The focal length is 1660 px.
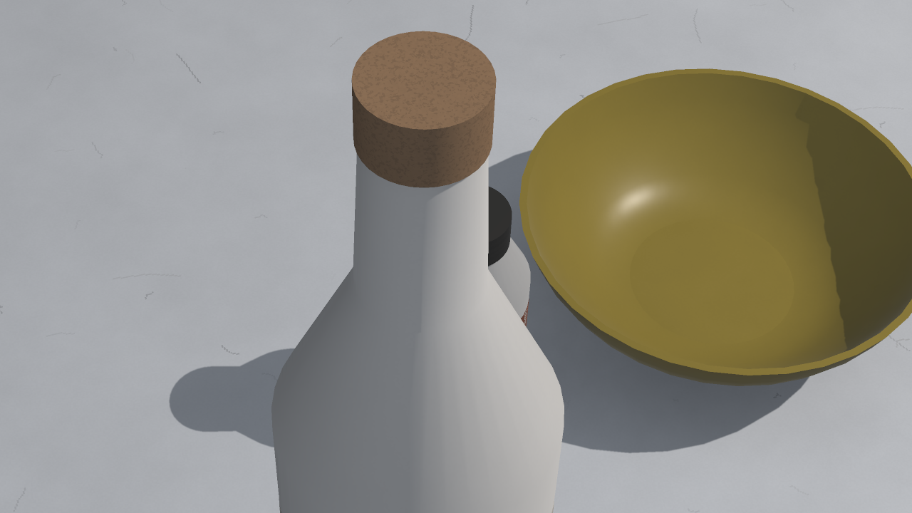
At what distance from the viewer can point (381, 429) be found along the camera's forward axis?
0.395m

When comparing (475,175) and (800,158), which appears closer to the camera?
(475,175)

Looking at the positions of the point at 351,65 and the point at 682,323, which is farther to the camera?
the point at 351,65

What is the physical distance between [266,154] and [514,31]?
0.472 feet

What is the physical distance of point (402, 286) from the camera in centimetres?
37.1

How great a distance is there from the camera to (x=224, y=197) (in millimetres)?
733

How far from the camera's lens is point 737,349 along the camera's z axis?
2.225 ft

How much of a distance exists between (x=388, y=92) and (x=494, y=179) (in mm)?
404

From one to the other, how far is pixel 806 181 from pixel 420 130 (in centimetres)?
42.0

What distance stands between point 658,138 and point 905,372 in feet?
0.481

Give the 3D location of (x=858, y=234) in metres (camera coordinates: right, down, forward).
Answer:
(0.170, -0.009, 0.702)

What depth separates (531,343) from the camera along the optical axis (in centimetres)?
41.8

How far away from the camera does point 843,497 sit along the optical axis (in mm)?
637

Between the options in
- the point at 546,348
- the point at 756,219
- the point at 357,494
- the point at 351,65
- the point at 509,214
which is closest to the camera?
the point at 357,494

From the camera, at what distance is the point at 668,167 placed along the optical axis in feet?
2.402

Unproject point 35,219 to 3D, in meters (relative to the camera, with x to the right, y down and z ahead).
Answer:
(-0.183, -0.016, 0.721)

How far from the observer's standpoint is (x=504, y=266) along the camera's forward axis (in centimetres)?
59.2
